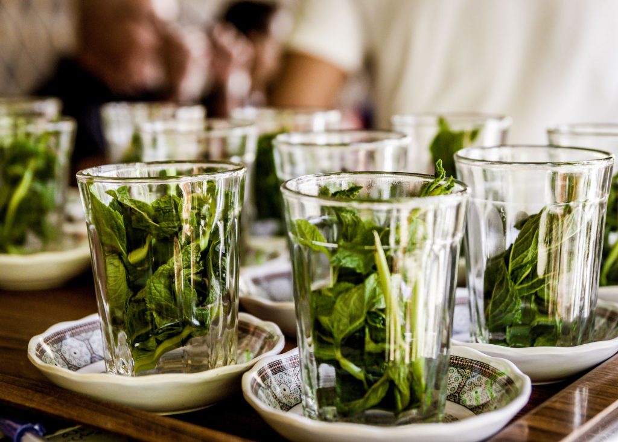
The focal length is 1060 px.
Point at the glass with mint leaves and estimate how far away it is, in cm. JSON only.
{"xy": [374, 291], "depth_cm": 40.5}
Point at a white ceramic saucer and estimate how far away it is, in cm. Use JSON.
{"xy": [152, 390], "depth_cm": 43.5}
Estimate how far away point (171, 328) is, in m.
0.46
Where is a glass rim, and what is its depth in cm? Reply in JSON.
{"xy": [375, 203], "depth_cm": 39.3}
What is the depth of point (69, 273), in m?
0.64
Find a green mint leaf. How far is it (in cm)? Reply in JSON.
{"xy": [108, 226], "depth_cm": 45.7}
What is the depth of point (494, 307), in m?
0.48
